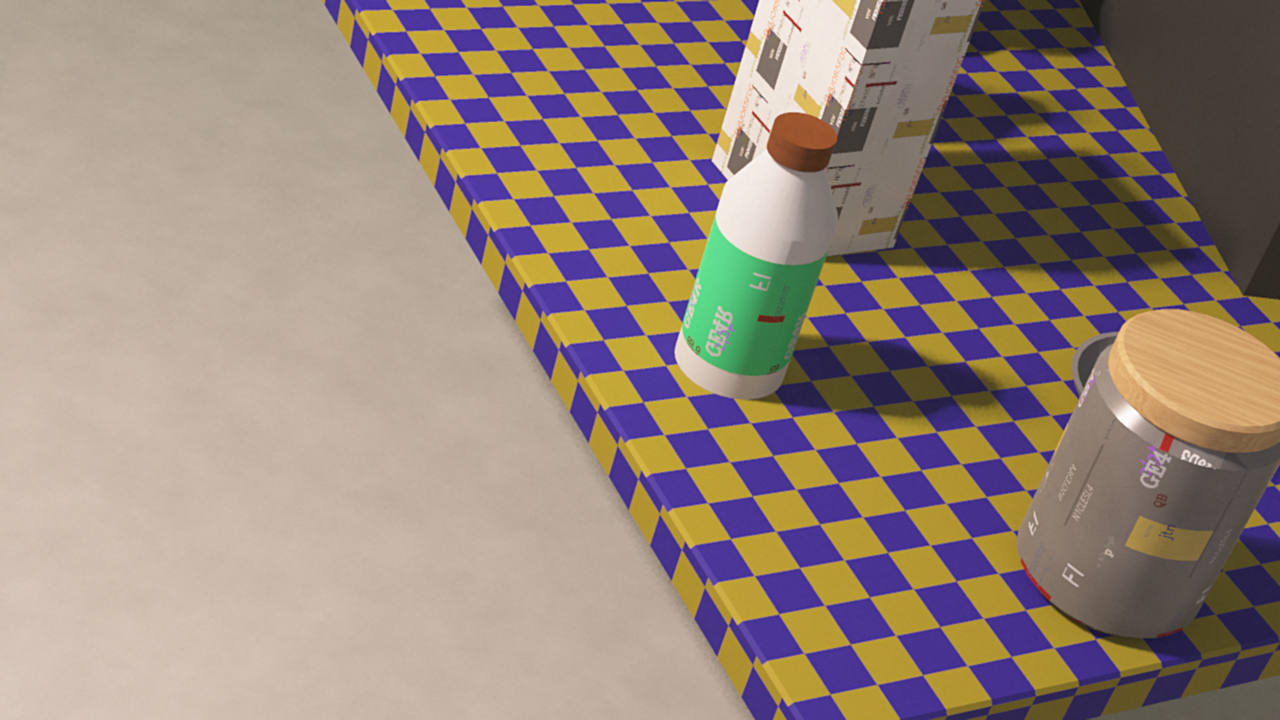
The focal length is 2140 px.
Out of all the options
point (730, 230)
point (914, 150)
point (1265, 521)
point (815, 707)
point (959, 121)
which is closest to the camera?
point (815, 707)

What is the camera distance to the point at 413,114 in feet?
3.881

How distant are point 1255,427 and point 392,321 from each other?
3.984ft

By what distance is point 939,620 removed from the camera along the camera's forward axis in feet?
3.103

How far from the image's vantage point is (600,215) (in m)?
1.132

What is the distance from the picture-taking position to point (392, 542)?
177.2 centimetres

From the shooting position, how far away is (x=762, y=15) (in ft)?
3.726

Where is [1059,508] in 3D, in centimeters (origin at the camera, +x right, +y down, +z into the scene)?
(18.6, 6.6, 94.8)

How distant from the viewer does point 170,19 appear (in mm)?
2320

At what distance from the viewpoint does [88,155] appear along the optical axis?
2.094m

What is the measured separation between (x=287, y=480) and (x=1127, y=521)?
40.01 inches

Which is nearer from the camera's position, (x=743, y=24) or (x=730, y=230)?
(x=730, y=230)

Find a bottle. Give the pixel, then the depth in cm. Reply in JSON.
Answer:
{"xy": [761, 263], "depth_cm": 98.7}

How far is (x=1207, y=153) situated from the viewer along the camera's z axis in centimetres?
127.3

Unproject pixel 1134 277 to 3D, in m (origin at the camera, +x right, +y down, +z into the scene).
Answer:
(0.279, -0.047, 1.206)

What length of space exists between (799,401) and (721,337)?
0.190ft

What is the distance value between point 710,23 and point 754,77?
7.22 inches

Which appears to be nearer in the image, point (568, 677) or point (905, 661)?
point (905, 661)
